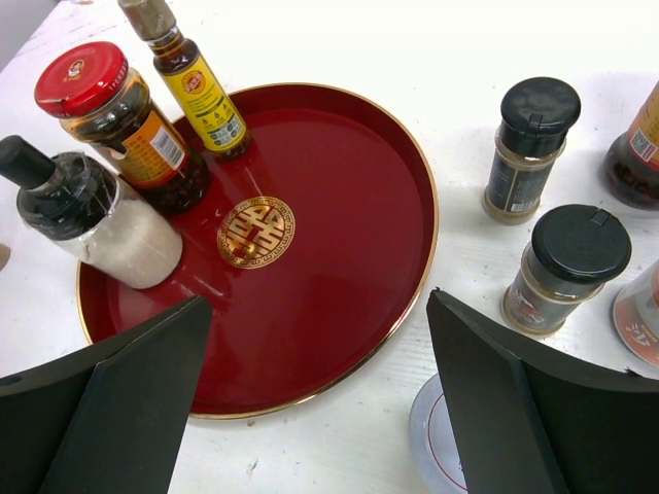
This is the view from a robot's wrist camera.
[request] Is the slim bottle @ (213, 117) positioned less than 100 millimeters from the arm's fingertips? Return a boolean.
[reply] false
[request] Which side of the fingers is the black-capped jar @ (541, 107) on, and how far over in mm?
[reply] right: 121
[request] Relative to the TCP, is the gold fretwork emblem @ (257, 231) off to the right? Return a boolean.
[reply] false
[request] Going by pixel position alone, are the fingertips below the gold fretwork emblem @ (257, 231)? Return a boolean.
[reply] true
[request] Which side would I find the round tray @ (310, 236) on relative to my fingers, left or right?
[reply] left
